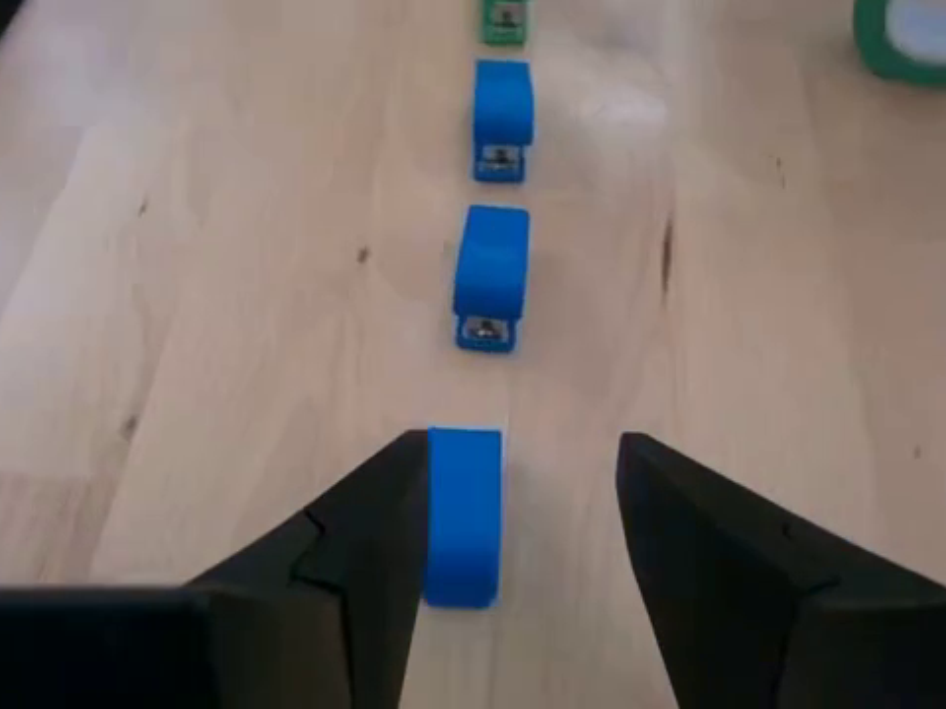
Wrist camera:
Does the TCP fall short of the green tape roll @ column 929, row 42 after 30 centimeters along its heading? No
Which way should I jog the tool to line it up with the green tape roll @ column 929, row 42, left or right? right
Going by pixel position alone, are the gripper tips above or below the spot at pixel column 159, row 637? Above
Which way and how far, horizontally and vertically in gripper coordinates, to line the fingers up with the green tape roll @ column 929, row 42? Right by 13.9 centimeters; up by 7.8 centimeters
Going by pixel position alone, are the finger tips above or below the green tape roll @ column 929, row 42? Below
